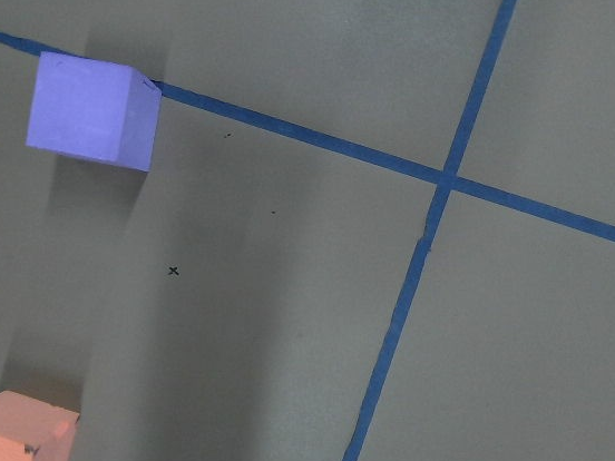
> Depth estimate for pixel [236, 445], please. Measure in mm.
374 mm
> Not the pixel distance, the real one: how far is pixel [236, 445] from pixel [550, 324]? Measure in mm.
242 mm
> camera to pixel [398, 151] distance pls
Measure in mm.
370 mm
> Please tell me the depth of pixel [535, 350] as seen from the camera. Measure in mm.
370 mm
